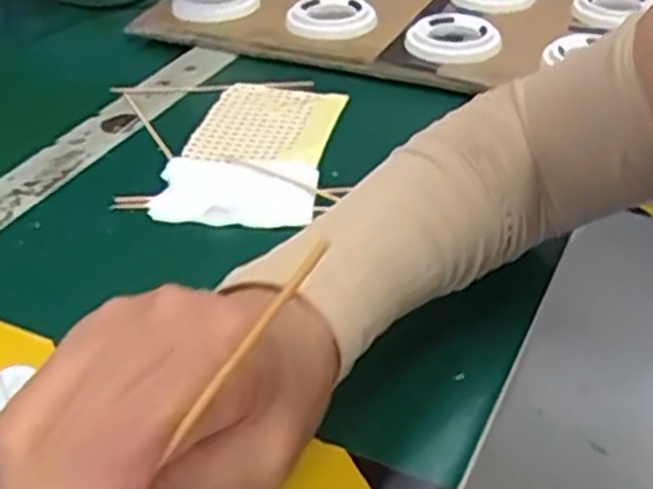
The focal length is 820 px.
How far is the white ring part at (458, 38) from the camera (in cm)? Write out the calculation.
Endpoints: (403, 40), (501, 36)
Physical span: about 7.6 cm
Span in pixels = sqrt((501 - 403)^2 + (40 - 36)^2) = 98 px
Distance from the camera = focal length * physical span / span in pixels = 820 * 7.6 / 98 = 63.6 cm
